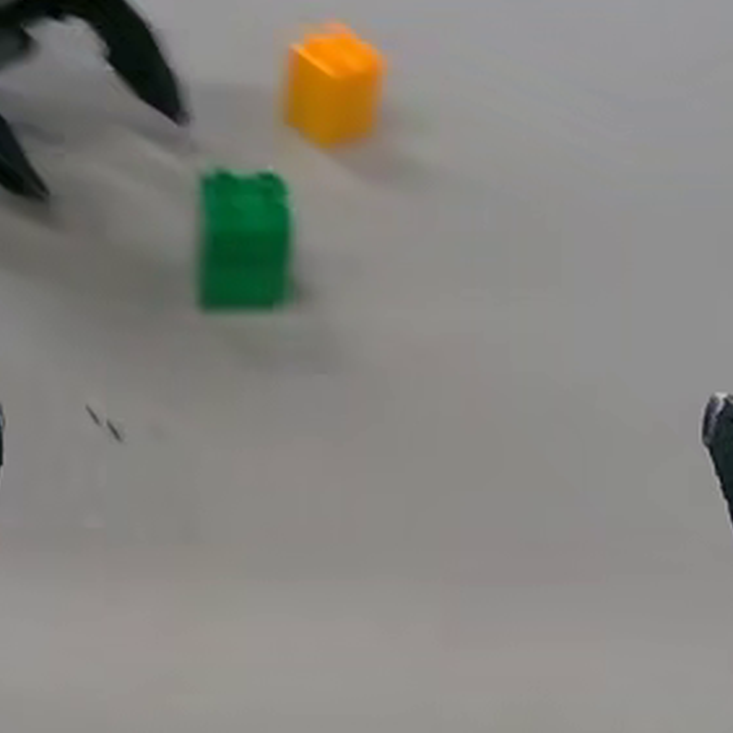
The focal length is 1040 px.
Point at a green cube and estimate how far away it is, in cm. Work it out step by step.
Location: (240, 204)
Endpoints: (245, 175), (245, 308)
Span in the image = 308 - 175 = 133 px
Actual span ≈ 4.5 cm
Distance = focal length · actual span / span in the image = 1040 · 4.5 / 133 = 35.2 cm
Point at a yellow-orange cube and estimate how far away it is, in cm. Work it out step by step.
Location: (334, 92)
Endpoints: (326, 146), (342, 28)
Span in the image = √((342 - 326)² + (146 - 28)²) = 119 px
Actual span ≈ 5.1 cm
Distance = focal length · actual span / span in the image = 1040 · 5.1 / 119 = 44.6 cm
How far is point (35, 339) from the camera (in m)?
0.34
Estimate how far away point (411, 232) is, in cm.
40.9
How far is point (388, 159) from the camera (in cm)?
44.9
